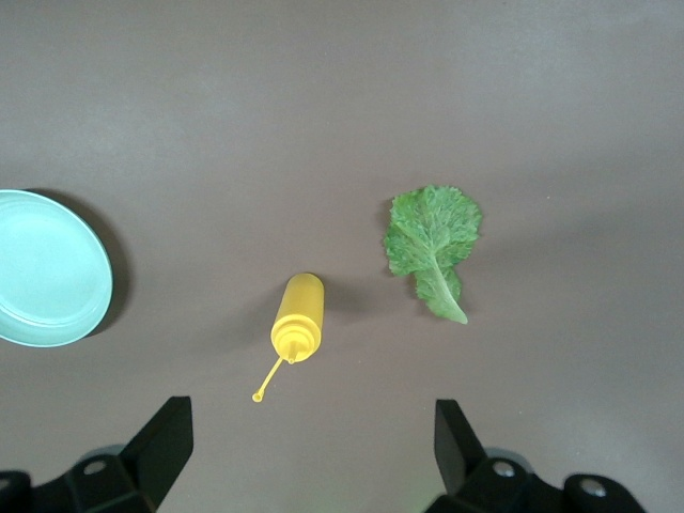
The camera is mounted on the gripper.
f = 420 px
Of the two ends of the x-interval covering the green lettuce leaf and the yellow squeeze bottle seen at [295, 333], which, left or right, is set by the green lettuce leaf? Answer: right
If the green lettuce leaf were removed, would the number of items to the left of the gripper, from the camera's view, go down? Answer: no
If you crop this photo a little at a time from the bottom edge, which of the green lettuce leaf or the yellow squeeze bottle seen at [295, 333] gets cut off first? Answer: the yellow squeeze bottle
